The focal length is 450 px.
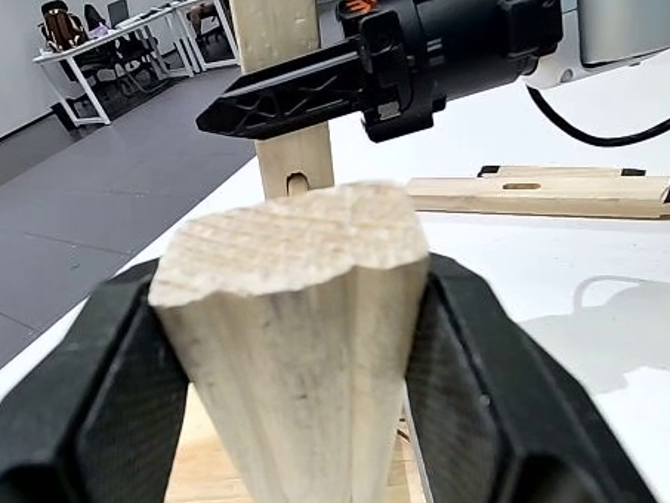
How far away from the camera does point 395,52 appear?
6.65 inches

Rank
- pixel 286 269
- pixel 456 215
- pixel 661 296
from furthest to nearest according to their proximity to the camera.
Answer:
1. pixel 456 215
2. pixel 661 296
3. pixel 286 269

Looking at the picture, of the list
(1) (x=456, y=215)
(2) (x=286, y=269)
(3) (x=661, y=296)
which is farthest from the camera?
(1) (x=456, y=215)

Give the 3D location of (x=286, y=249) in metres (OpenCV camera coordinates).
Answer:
(-0.008, 0.000, 0.075)

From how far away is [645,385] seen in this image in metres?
0.261

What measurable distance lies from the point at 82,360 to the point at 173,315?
0.014 m

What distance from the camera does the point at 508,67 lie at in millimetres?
188

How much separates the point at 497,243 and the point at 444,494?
34.5cm

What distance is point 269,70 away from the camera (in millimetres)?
179

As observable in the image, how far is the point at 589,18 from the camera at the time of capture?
0.601ft

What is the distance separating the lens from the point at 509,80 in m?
0.196

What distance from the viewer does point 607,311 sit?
0.308 metres

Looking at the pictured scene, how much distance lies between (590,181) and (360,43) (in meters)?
0.319

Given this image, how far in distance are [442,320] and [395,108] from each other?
0.132 m

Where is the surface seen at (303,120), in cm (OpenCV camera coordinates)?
(-1.3, -5.4, 18.3)

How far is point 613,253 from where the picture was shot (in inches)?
13.68

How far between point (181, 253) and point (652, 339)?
1.008ft

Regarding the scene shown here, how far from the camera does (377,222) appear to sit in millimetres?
77

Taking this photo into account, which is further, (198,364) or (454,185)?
(454,185)

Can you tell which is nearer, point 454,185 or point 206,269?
point 206,269

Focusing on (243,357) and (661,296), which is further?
(661,296)

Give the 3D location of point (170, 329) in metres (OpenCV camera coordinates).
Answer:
(-0.027, 0.013, 0.072)

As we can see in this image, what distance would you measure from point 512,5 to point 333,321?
0.515 ft
